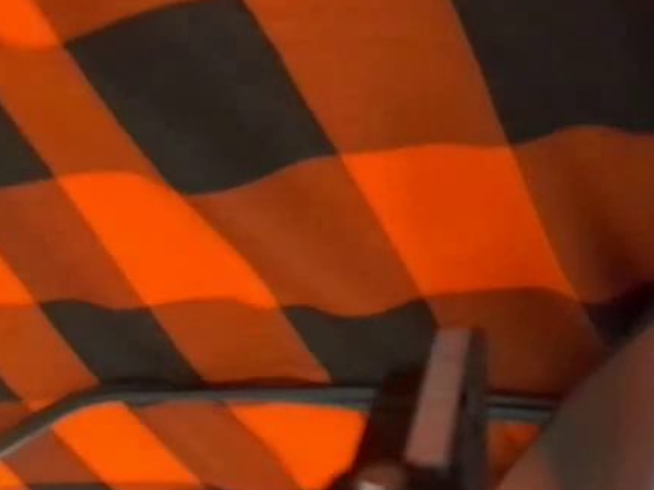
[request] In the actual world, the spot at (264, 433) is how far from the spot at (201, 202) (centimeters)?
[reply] ~8.5 cm
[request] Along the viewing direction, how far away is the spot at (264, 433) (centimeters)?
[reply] ~31.1 cm
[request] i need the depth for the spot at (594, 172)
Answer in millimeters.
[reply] ~197 mm
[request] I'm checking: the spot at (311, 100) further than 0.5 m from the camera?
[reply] Nope
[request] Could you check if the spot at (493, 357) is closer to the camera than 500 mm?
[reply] Yep
